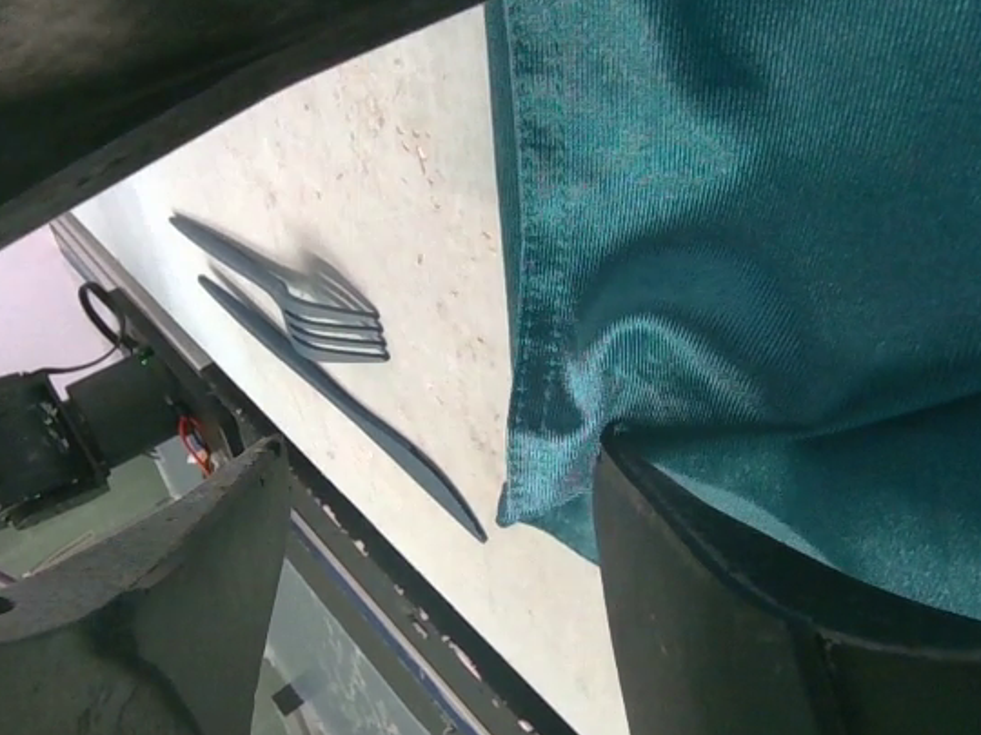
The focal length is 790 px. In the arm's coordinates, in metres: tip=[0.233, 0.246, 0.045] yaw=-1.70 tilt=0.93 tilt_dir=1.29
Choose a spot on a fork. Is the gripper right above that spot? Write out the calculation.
Fork: pixel (331, 331)
Where the gripper would land: (526, 401)
Gap right in the picture ~ -0.090 m
Gap up in the picture ~ -0.047 m (as if seen from straight overhead; perspective puts the point's pixel above the landing spot)
Picture right, in the arm's axes = (cos(yaw), sin(yaw)) = (cos(-1.70), sin(-1.70)) = (-0.129, -0.992)
Picture up, in the arm's axes = (-sin(yaw), cos(yaw)) = (0.992, -0.129)
Move = gap right * picture right + gap up * picture up = -0.090 * (-0.129, -0.992) + (-0.047) * (0.992, -0.129) = (-0.035, 0.095) m
New position = tip + move = (0.233, 0.246) + (-0.035, 0.095) = (0.198, 0.341) m
Length of the move = sqrt((-0.035)**2 + 0.095**2) = 0.101 m
Lined up (within 0.02 m)? 0.101 >= 0.02, so no
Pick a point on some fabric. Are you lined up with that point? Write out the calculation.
Fabric: pixel (856, 131)
Where the gripper would land: (526, 401)
Gap right in the picture ~ 0.037 m
Gap up in the picture ~ 0.070 m
Picture right, in the arm's axes = (cos(yaw), sin(yaw)) = (cos(-1.70), sin(-1.70)) = (-0.129, -0.992)
Picture up, in the arm's axes = (-sin(yaw), cos(yaw)) = (0.992, -0.129)
Move = gap right * picture right + gap up * picture up = 0.037 * (-0.129, -0.992) + 0.070 * (0.992, -0.129) = (0.065, -0.046) m
New position = tip + move = (0.233, 0.246) + (0.065, -0.046) = (0.298, 0.200) m
Length of the move = sqrt(0.065**2 + (-0.046)**2) = 0.080 m
Lined up (within 0.02 m)? 0.080 >= 0.02, so no
